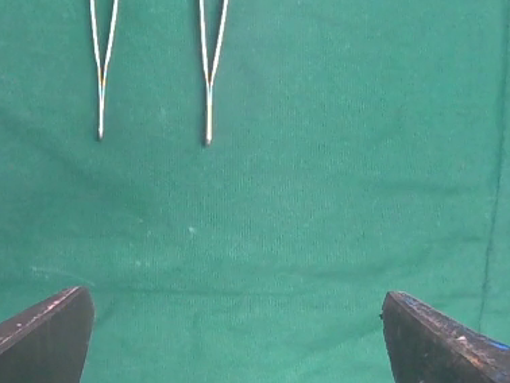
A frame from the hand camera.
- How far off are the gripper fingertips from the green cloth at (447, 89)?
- 222 millimeters
